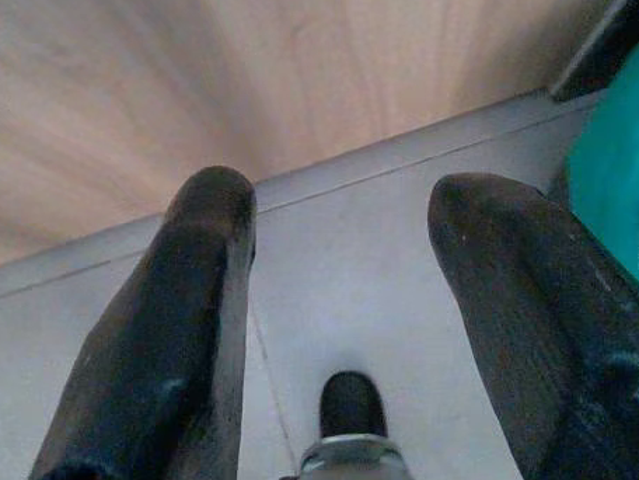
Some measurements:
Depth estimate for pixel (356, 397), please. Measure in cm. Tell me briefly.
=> Around 60.5 centimeters.
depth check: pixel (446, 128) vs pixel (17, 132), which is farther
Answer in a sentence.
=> Pixel (446, 128) is farther.
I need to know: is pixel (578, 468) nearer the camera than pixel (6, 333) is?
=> yes
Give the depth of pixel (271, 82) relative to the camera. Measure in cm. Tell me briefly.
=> Approximately 37.9 centimeters.
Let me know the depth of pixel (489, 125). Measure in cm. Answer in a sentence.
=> Pixel (489, 125) sits about 61.4 centimeters away.
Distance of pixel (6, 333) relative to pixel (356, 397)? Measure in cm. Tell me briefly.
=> Somewhere around 43.0 centimeters.
